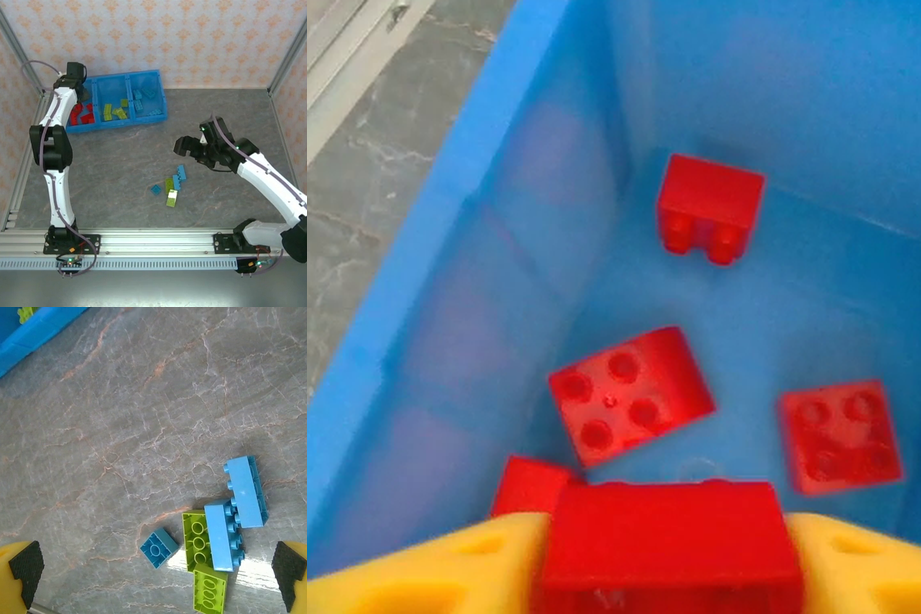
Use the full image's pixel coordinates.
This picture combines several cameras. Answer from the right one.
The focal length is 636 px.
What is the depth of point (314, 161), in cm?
24.7
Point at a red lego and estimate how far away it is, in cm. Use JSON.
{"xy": [673, 542], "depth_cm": 7.9}
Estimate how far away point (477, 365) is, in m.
0.155
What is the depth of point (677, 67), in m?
0.183
